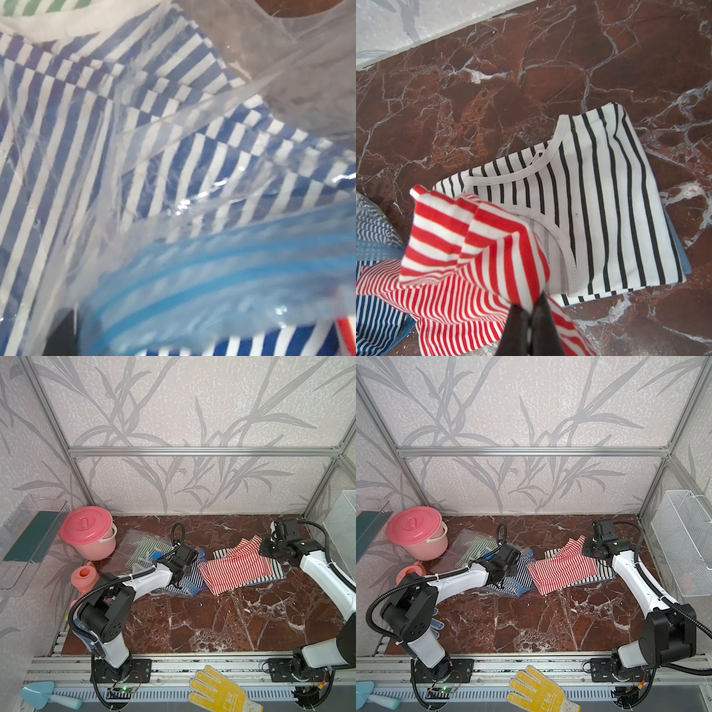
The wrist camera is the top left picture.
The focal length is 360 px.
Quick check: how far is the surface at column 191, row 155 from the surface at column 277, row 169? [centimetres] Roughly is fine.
4 centimeters.
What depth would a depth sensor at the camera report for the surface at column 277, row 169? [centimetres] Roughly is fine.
17 centimeters.
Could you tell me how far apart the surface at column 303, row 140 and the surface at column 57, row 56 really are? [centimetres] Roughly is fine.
11 centimeters.
